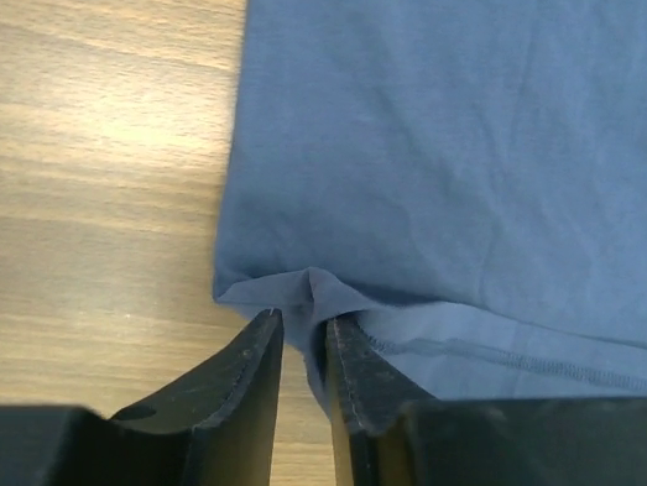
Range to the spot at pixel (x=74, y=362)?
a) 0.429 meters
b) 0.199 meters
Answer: b) 0.199 meters
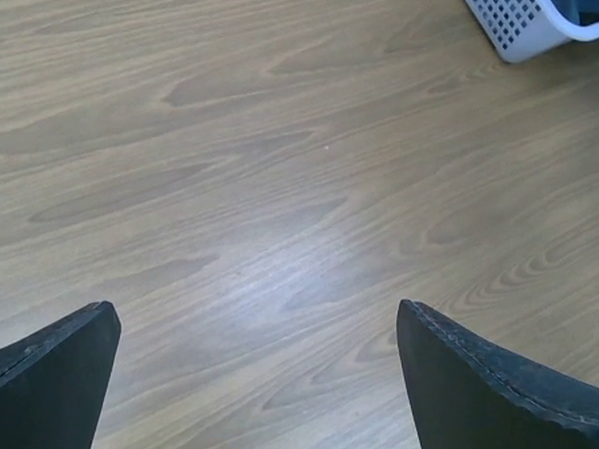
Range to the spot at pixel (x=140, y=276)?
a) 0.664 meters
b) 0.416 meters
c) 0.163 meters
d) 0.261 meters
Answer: b) 0.416 meters
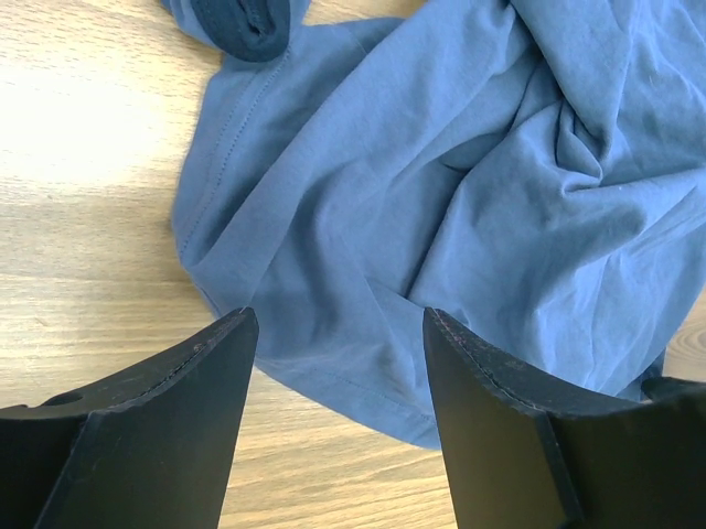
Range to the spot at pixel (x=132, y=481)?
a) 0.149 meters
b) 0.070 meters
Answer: b) 0.070 meters
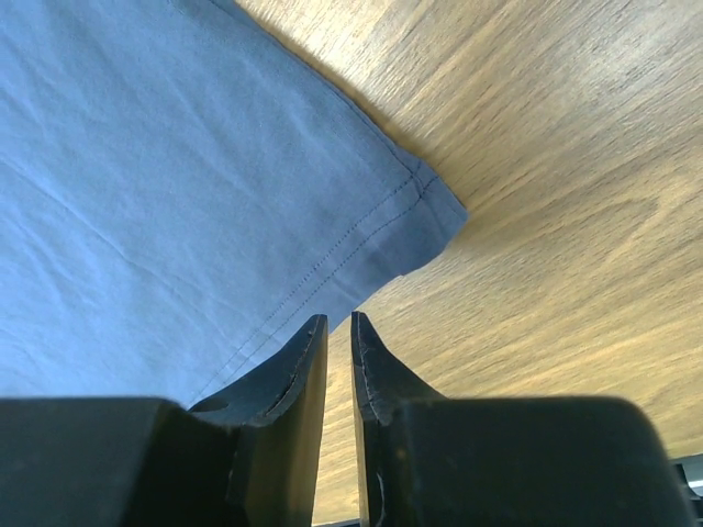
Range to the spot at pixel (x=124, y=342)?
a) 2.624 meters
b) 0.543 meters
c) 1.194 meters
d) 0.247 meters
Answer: d) 0.247 meters
